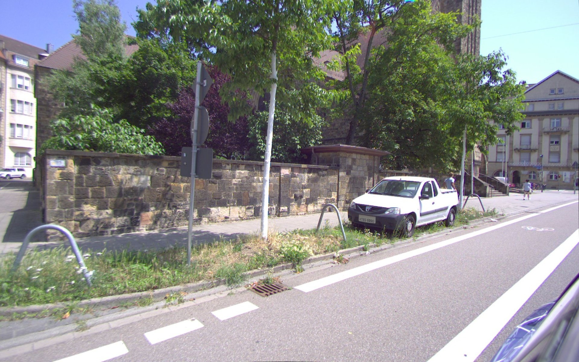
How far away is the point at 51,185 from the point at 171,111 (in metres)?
9.02

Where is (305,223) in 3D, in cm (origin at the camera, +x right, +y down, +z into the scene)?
(56, 128, 874)

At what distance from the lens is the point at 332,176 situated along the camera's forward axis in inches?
470

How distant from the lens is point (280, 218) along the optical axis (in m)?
9.61

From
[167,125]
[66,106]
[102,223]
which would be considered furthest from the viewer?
[66,106]

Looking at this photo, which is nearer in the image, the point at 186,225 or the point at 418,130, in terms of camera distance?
the point at 186,225

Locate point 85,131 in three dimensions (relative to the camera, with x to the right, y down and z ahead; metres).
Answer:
(-6.71, -1.48, 10.05)

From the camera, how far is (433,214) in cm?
860

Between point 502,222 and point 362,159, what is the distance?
5515mm

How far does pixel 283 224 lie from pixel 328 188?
153 inches

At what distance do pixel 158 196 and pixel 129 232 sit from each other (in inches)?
42.0

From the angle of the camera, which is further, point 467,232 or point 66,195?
point 467,232

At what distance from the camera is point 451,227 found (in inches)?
361

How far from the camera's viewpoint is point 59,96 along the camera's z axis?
20186mm

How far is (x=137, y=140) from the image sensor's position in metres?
11.6

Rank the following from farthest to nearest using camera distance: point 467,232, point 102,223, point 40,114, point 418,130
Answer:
point 40,114, point 418,130, point 467,232, point 102,223

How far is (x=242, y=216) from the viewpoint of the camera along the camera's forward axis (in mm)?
9210

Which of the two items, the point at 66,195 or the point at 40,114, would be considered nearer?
the point at 66,195

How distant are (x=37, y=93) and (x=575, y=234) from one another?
33.2 m

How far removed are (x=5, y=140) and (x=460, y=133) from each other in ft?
191

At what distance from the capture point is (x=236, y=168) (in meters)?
9.04

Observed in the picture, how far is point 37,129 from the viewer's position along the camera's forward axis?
945 inches

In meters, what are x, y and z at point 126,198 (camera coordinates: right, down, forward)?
(-3.76, 0.49, 7.08)
